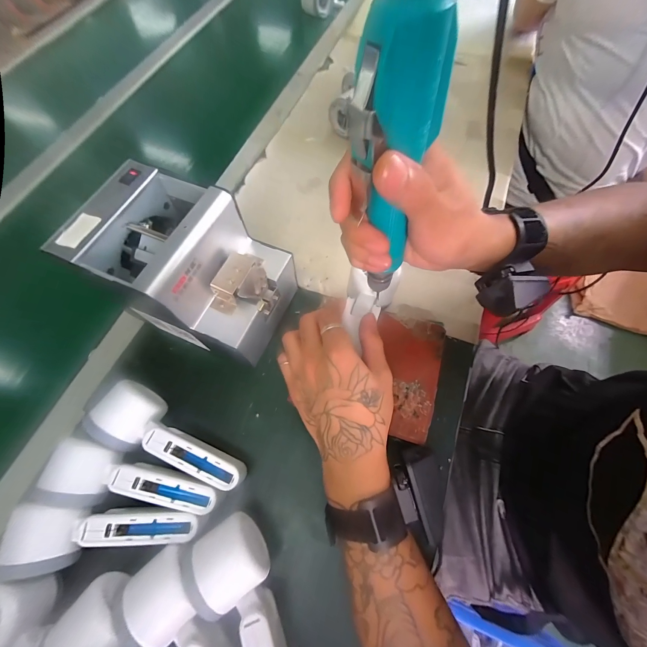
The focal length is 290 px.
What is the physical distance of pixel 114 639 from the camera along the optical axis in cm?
22.3

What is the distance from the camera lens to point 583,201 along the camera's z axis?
0.891ft

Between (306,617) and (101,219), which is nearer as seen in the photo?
(101,219)

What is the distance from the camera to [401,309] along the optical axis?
1.226 ft

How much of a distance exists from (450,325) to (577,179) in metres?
0.413

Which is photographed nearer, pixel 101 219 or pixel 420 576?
pixel 420 576

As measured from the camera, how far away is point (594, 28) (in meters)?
0.407

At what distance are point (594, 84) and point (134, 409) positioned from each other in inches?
30.11

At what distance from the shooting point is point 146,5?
996mm

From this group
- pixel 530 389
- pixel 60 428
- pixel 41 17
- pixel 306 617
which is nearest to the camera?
pixel 60 428

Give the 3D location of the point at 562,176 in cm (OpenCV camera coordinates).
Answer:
(42.9, -26.4, 52.0)

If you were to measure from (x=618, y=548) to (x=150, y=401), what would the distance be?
1.372 feet

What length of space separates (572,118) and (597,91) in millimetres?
38

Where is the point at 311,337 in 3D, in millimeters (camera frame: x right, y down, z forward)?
(-11, 13, 270)

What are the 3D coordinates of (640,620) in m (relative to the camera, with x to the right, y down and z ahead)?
(0.211, 0.198, 0.193)

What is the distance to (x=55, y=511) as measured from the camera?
258mm

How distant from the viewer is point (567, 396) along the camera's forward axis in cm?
38.8

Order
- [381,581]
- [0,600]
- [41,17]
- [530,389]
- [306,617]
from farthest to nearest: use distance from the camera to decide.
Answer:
1. [41,17]
2. [530,389]
3. [306,617]
4. [0,600]
5. [381,581]

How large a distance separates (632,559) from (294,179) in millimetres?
543

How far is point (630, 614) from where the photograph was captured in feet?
0.653

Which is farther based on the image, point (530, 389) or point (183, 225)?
point (530, 389)

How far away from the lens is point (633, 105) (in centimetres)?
42.8

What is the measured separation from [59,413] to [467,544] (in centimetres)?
53.8
